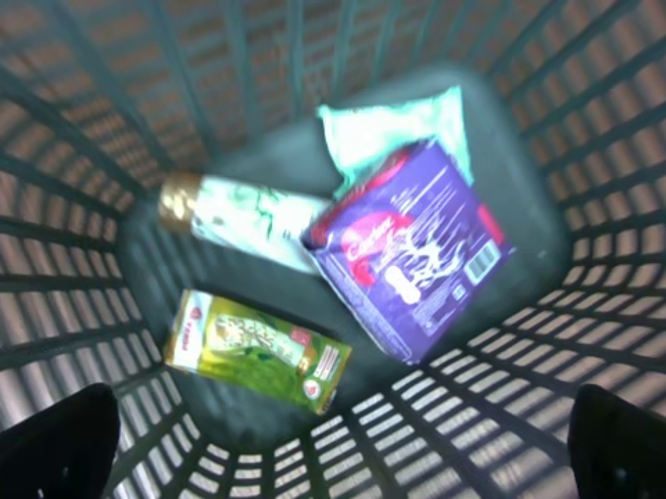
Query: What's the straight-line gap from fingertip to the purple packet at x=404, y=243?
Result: Approx. 224 millimetres
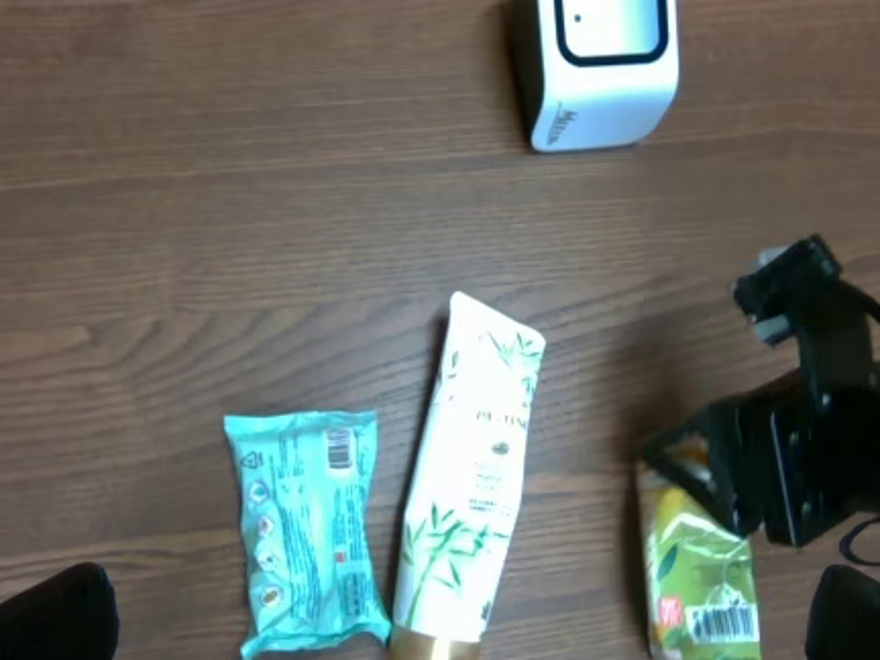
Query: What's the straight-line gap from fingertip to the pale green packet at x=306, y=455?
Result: Approx. 281 millimetres
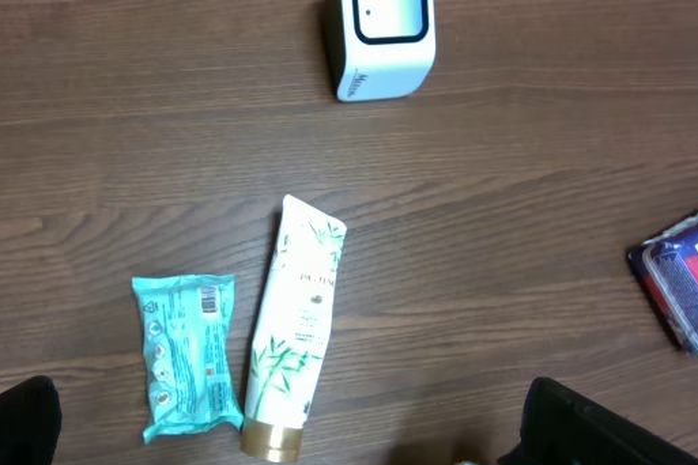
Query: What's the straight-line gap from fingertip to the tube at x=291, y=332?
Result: Approx. 268 millimetres
